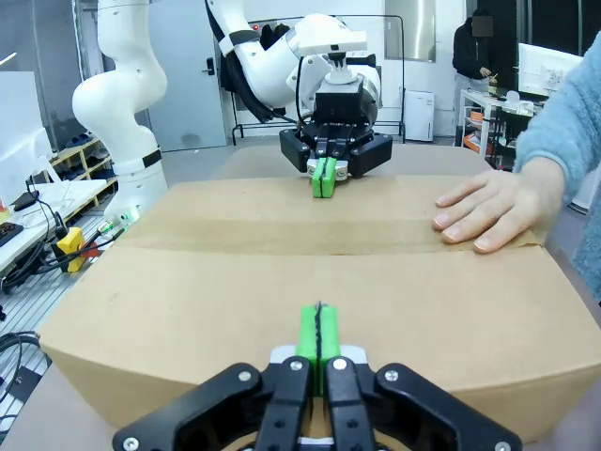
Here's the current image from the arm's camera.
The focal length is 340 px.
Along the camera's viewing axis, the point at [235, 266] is 22.1 centimeters out.
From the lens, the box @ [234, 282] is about 20.3 centimeters away.
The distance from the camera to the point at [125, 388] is 14.9 centimeters.
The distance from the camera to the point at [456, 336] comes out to 15.0 centimeters.
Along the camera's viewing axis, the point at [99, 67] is 279.5 centimeters out.
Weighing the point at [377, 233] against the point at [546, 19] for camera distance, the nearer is the point at [377, 233].
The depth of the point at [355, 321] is 16.9 centimeters.
